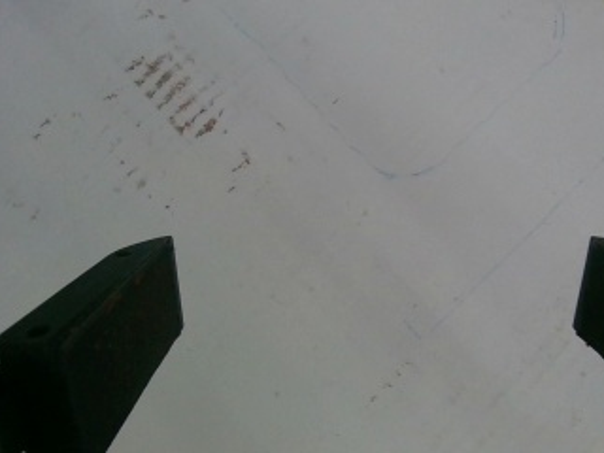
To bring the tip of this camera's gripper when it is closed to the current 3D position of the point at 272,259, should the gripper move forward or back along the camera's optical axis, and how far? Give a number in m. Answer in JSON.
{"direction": "forward", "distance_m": 0.145}

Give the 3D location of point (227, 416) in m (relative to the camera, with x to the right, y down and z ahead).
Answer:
(-0.043, 0.112, 0.245)

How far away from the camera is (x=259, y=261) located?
257 mm

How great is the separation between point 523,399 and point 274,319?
0.16m

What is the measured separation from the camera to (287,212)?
26.0 centimetres

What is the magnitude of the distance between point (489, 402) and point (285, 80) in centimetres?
23.9

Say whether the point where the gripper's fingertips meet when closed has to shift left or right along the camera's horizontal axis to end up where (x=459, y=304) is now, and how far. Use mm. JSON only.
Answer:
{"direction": "right", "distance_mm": 79}

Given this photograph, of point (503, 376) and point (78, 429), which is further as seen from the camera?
point (503, 376)

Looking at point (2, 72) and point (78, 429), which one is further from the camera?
point (2, 72)

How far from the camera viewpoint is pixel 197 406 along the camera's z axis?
0.811ft

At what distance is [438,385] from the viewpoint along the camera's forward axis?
0.24 m

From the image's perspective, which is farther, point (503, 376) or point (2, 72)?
point (2, 72)

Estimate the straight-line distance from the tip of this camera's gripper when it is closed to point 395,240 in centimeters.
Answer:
14.8

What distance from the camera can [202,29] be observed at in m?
0.28

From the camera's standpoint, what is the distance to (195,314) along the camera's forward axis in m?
0.26

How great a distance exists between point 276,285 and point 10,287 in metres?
0.16

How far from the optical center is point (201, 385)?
24.9 centimetres

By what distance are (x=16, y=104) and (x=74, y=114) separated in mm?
39

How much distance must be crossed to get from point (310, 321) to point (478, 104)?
0.18 m

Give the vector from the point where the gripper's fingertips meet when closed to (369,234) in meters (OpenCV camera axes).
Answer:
(0.024, -0.001, 0.144)

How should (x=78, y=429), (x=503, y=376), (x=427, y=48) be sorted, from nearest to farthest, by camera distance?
(x=78, y=429), (x=503, y=376), (x=427, y=48)

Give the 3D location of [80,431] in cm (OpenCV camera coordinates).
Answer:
(-3.2, 3.0, 6.3)

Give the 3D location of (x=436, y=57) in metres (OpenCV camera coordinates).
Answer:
(0.091, -0.114, 0.269)

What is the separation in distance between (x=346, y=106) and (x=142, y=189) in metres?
0.14

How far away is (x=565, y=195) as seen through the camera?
0.25 m

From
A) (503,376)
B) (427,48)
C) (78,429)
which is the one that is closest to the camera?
(78,429)

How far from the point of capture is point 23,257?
266 mm
